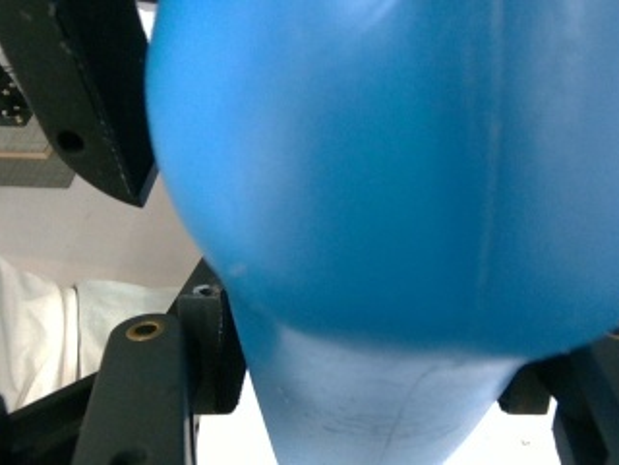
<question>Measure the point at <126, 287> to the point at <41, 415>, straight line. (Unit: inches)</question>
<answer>17.3</answer>
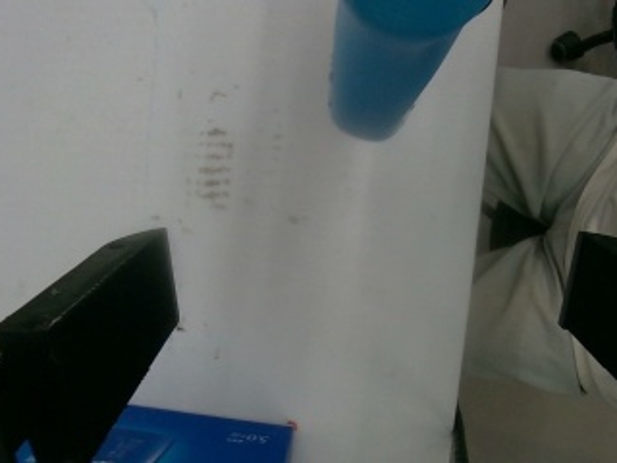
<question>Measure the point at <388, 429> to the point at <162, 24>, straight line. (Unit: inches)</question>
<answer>16.5</answer>
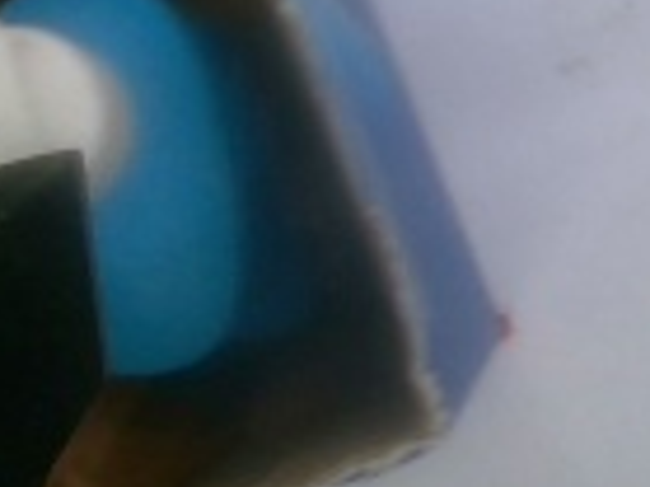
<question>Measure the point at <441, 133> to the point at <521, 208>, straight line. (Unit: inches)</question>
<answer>1.5</answer>
